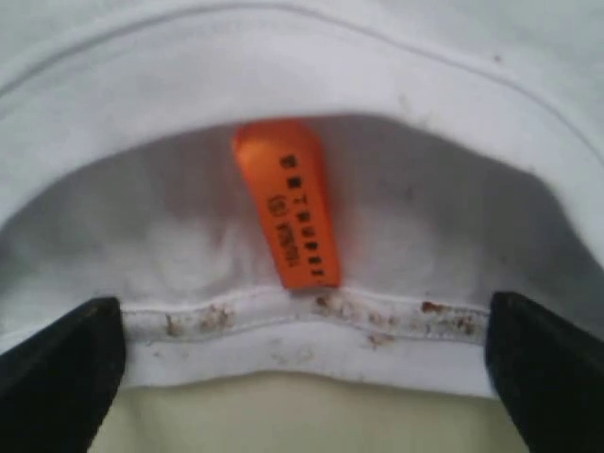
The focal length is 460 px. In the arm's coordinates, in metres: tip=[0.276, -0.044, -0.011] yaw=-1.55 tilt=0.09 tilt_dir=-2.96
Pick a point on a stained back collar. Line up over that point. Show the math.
Stained back collar: pixel (311, 322)
Going straight down, the gripper lands at: (306, 323)
Error right in the picture ≈ 0.001 m
Error up in the picture ≈ 0.000 m
Picture right, in the arm's axes = (cos(yaw), sin(yaw)) = (cos(-1.55), sin(-1.55)) = (0.021, -1.000)
Picture up, in the arm's axes = (-sin(yaw), cos(yaw)) = (1.000, 0.021)
Move = error right × picture right + error up × picture up = 0.001 × (0.021, -1.000) + 0.000 × (1.000, 0.021) = (0.000, -0.001) m
Target = tip + move = (0.276, -0.044) + (0.000, -0.001) = (0.276, -0.045) m
Distance to move = √(0.000² + (-0.001)²) = 0.001 m
Lined up already (within 0.02 m)? 0.001 < 0.02, so yes
